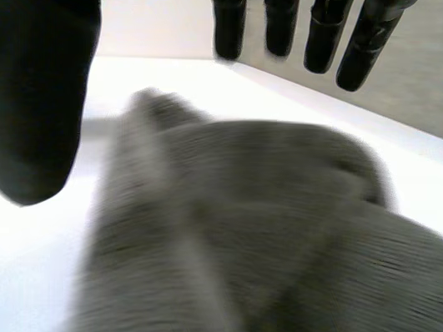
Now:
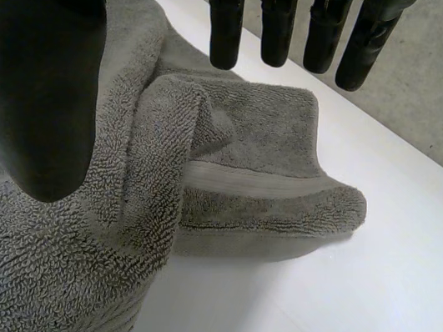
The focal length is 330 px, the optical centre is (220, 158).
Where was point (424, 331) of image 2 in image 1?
out of view
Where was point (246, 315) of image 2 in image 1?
out of view
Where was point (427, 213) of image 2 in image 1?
out of view
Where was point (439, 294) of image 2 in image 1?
out of view
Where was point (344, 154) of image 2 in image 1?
out of view
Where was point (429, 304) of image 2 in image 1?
out of view
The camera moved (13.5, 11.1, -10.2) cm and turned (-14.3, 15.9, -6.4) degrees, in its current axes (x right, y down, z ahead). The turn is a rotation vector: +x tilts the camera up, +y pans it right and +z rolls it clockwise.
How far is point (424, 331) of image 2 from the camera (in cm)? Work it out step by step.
Match in image 1: out of view, so can't triangulate
Estimated depth ~ 25.2 cm
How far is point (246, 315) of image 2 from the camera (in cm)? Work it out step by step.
Match in image 1: out of view, so can't triangulate
Estimated depth ~ 20.1 cm
